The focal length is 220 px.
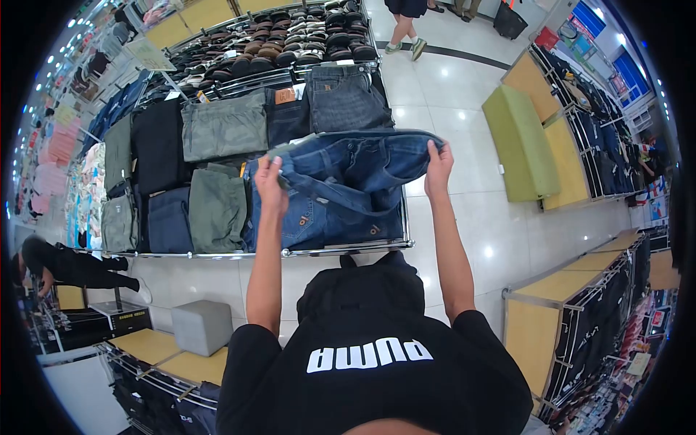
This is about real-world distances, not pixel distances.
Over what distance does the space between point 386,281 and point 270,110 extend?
720mm

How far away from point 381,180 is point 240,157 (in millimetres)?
583

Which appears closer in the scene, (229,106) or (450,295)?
(450,295)

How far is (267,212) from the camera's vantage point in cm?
41.5

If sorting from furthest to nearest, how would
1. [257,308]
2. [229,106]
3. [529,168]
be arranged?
[529,168], [229,106], [257,308]

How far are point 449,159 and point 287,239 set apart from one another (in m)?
0.512

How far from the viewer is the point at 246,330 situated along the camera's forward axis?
33.3 centimetres

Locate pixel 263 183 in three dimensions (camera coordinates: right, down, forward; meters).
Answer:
(-0.164, -0.068, 0.408)

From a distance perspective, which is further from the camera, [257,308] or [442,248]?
[442,248]

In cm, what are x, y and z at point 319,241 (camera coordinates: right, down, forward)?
(-8.7, 7.2, 68.4)

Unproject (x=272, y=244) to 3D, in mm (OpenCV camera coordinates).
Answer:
(-149, 53, 421)

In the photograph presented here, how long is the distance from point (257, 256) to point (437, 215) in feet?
1.250

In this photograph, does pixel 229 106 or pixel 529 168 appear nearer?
pixel 229 106

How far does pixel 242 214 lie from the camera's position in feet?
2.285

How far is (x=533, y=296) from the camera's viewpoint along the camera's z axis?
1022 millimetres

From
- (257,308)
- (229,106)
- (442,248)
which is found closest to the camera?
(257,308)

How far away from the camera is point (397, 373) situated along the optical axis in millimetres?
233

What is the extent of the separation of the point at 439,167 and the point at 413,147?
0.074 metres

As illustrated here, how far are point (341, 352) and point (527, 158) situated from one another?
70.31 inches

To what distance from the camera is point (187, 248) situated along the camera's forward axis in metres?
0.691

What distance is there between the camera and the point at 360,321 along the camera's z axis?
37.2cm

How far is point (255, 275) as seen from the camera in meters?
0.404

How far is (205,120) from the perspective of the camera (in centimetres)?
65.6
